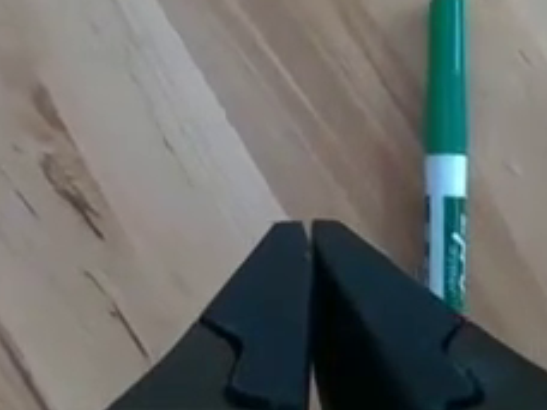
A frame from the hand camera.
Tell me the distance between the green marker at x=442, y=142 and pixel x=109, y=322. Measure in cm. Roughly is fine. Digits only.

11

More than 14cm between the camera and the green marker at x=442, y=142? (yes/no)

Yes

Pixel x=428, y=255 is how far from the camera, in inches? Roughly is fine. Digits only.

9

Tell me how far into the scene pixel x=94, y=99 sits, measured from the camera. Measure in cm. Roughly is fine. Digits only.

23

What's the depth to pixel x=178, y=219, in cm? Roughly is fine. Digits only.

23

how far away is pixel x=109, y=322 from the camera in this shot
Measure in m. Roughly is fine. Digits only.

0.23

